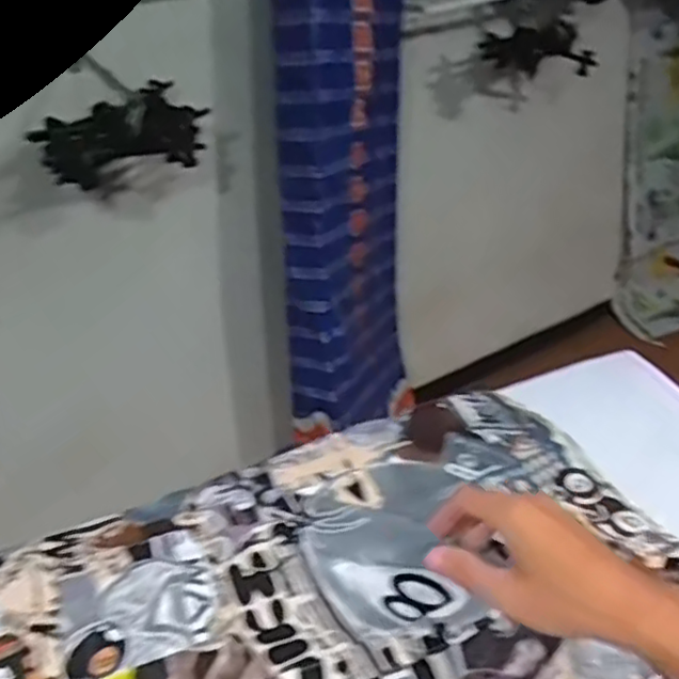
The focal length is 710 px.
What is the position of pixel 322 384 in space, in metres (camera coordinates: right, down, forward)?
(-0.038, 0.104, 1.634)

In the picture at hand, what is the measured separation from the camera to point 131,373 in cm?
166.2

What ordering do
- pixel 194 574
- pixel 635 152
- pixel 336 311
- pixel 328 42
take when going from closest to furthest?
pixel 194 574 < pixel 328 42 < pixel 336 311 < pixel 635 152

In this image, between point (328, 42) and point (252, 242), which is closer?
point (328, 42)

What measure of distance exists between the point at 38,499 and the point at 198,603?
1.177 m

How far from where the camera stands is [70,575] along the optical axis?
57.4 cm

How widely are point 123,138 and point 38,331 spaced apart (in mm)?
532

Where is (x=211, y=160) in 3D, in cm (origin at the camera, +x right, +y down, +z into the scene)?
(-29.1, -40.9, 162.3)

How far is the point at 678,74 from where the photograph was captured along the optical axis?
227.6 cm

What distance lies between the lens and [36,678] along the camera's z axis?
0.511m

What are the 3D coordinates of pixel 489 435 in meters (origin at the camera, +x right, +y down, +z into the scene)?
(0.146, 0.093, 0.691)

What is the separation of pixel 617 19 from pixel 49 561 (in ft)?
6.925

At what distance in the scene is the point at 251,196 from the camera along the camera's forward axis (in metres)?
1.682

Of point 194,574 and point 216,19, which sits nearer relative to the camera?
point 194,574

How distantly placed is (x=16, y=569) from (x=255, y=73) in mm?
1301

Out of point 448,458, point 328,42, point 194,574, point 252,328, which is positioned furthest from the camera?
point 252,328

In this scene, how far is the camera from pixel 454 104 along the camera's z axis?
6.434ft

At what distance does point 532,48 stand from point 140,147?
3.406 ft

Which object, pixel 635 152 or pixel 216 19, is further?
pixel 635 152

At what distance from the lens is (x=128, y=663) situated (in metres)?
0.524

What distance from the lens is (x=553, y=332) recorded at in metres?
2.446

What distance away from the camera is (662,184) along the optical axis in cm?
240.9

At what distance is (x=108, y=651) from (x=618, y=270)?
7.363 ft
